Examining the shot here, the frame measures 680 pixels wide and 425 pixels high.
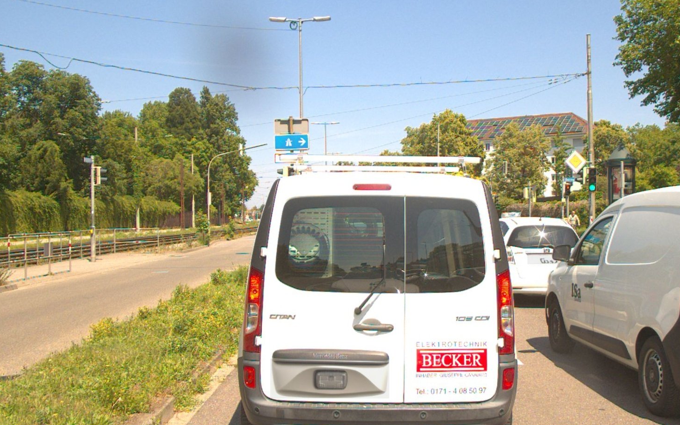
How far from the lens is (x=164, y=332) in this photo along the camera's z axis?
8.67m

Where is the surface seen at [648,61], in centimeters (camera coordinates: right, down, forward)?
(1664, -776, 3981)

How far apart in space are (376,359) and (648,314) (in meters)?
2.95

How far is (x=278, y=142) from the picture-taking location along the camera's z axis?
26315mm

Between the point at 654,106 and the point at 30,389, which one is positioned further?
the point at 654,106

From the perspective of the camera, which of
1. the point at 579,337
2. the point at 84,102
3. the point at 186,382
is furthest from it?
the point at 84,102

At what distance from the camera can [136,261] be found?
27626mm

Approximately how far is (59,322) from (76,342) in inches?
111

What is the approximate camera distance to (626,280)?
6572mm

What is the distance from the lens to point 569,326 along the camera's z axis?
8.27 metres

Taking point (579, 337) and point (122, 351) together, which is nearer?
point (122, 351)

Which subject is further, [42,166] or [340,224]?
[42,166]

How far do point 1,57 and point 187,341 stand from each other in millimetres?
43086

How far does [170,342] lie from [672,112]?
45170 millimetres

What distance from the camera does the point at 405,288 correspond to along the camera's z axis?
4327 millimetres

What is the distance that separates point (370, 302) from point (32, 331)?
7529 millimetres

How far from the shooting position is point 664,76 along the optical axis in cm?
4040

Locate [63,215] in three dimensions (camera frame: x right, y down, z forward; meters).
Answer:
(-20.92, 0.18, 57.90)

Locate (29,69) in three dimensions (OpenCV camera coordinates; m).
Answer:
(-27.01, -11.84, 66.74)

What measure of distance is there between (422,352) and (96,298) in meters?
11.5

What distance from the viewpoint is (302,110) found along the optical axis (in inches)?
1128

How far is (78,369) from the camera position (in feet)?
21.3

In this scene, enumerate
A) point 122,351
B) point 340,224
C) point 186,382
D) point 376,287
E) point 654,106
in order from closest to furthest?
point 376,287
point 340,224
point 186,382
point 122,351
point 654,106
